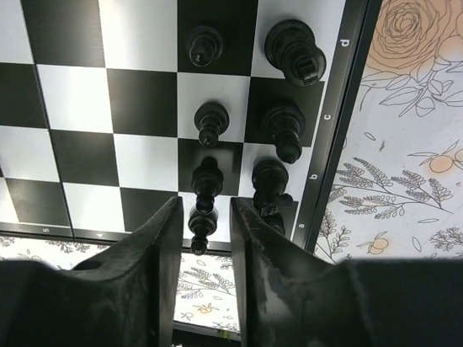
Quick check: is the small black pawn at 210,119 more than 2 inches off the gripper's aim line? No.
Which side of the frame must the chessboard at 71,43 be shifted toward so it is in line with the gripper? Right.
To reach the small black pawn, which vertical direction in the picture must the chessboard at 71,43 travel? Down.
